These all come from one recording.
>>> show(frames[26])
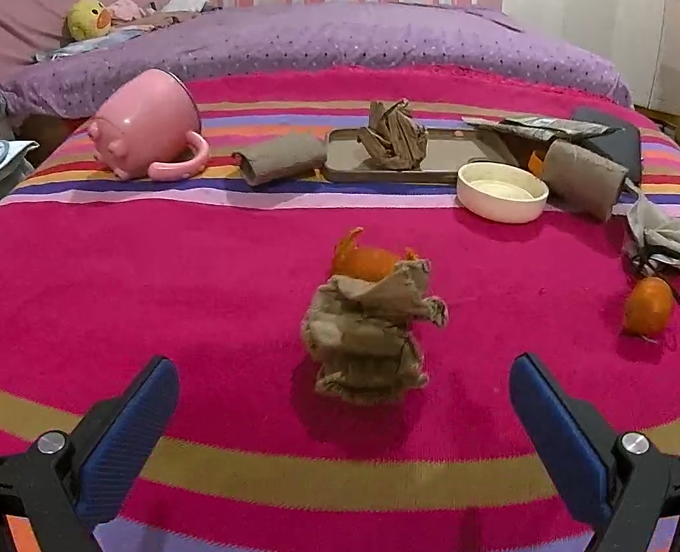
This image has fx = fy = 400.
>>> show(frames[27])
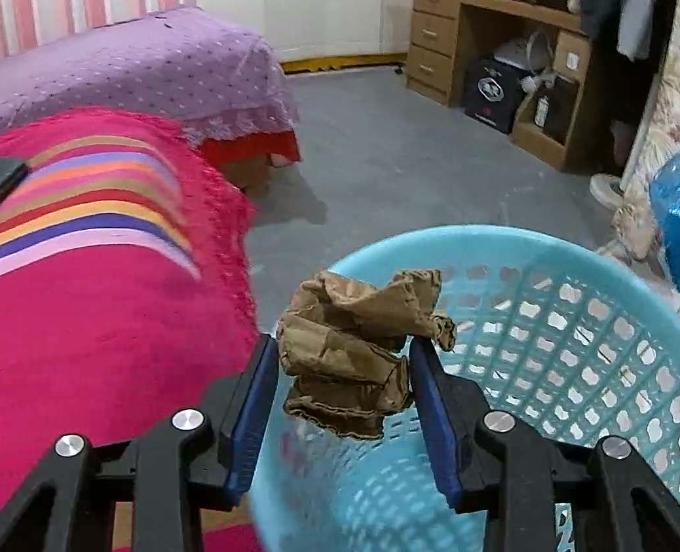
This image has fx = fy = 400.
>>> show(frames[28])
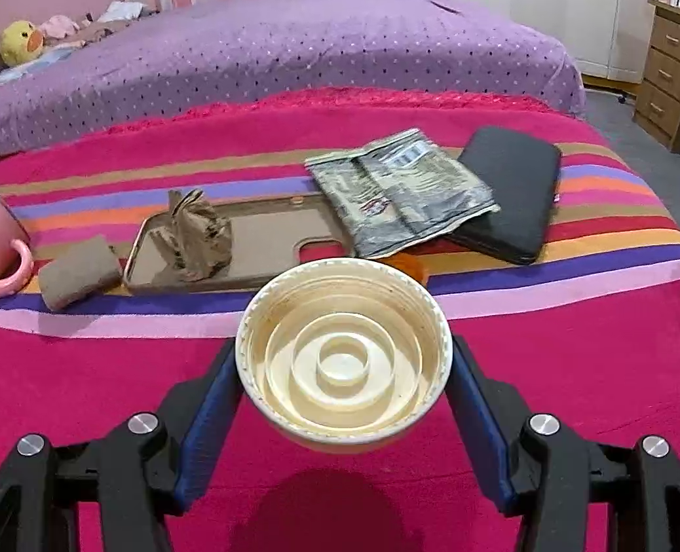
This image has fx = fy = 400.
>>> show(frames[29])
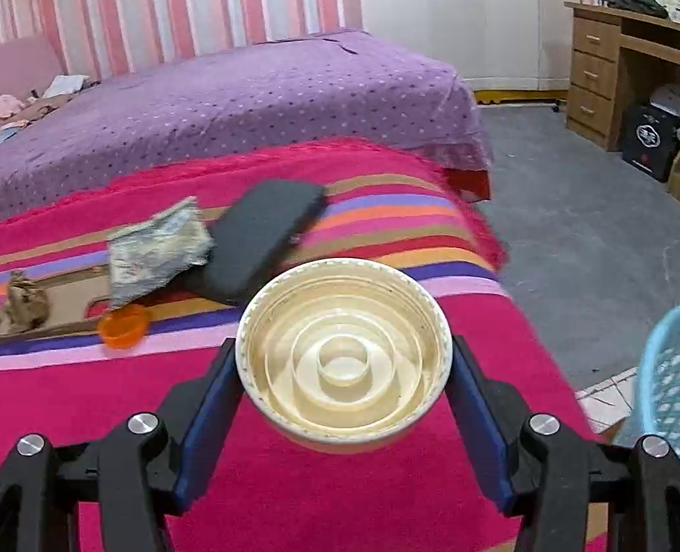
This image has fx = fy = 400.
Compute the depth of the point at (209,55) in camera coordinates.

around 193.0 cm

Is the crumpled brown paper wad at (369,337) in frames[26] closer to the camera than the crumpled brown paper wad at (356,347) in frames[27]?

no

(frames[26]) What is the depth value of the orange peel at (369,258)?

around 16.8 cm

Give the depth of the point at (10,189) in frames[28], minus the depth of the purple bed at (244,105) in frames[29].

-61.0 cm

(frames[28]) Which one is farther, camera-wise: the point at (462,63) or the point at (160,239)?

the point at (462,63)

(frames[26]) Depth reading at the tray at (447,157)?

around 30.0 cm

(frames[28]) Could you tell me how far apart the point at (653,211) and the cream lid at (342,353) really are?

around 31.2 cm

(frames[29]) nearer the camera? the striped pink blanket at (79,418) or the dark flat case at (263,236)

the striped pink blanket

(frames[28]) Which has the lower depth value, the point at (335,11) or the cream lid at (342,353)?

the cream lid at (342,353)

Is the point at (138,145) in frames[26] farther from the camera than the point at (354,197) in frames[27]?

no

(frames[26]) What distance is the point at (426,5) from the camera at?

around 209.5 cm

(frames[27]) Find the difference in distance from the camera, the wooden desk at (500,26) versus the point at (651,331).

around 142.2 cm

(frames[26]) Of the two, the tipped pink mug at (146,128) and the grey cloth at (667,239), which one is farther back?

the tipped pink mug

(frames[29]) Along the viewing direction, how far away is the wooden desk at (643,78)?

around 139.5 cm

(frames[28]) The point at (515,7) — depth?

around 179.5 cm

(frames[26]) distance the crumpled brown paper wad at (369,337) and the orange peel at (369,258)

around 3.8 cm

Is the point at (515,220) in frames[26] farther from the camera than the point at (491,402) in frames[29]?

yes

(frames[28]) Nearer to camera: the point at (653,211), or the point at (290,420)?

the point at (290,420)

